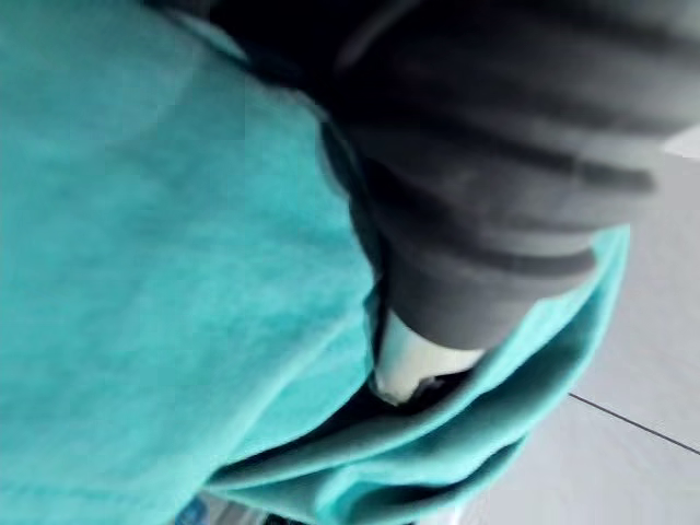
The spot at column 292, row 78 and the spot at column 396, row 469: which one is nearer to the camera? spot at column 292, row 78
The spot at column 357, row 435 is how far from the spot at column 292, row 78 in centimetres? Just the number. 8.0
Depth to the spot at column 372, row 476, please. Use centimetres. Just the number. 8.9
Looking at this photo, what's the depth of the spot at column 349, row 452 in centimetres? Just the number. 8.2
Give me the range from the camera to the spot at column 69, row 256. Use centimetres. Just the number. 4.4
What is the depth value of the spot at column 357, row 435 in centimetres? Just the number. 8.2
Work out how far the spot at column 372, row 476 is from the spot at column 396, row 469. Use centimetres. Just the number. 0.7
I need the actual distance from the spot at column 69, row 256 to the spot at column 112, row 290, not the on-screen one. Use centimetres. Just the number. 0.7
